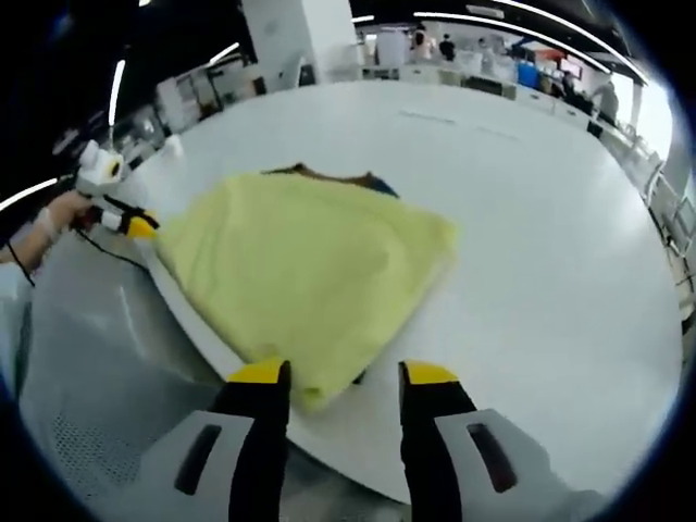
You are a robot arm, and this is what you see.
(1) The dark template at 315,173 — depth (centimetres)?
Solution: Depth: 30.7 centimetres.
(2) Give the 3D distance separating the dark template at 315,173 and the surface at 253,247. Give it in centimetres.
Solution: The distance is about 14.5 centimetres.
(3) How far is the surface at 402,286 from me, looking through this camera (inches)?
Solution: Approximately 6.7 inches.
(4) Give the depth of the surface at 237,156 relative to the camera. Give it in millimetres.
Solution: The depth is 444 millimetres.
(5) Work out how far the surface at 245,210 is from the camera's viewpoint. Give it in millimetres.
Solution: I'd estimate 275 millimetres.
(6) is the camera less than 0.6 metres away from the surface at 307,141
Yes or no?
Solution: yes
